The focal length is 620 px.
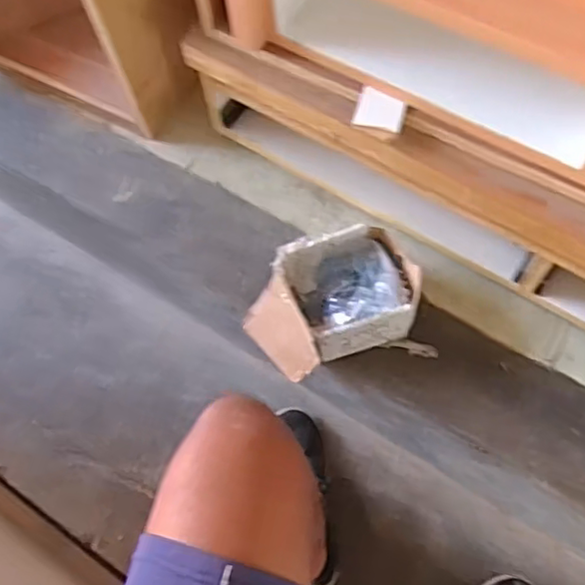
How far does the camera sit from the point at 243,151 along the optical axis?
1.004 metres

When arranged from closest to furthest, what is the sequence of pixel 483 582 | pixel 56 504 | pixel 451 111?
pixel 451 111 < pixel 483 582 < pixel 56 504

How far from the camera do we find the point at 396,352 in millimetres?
821

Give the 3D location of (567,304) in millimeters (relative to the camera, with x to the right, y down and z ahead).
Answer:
(353, 16, 796)

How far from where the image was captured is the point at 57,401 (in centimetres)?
105.2

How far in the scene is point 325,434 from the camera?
985mm

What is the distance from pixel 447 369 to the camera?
79.2cm

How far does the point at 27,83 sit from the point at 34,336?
451mm

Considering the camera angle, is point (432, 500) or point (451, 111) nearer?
point (451, 111)

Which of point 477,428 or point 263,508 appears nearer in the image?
point 263,508

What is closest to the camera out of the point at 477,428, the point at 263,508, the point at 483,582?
the point at 263,508

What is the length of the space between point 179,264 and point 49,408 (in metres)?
0.352

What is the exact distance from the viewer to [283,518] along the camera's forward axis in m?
0.449

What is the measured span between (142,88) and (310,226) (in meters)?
0.324

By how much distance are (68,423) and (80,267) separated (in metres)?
0.283

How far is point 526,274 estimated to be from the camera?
0.794 metres

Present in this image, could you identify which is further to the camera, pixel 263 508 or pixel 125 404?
pixel 125 404

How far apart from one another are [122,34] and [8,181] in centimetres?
42.3

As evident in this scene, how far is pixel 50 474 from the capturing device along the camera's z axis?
1022mm

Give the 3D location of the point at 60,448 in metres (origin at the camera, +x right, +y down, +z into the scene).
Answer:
(-0.388, 0.261, 1.037)

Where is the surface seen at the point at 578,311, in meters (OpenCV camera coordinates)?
(0.366, 0.025, 0.793)

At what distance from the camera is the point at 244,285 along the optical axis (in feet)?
2.920

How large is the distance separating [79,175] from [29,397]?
38.7 centimetres
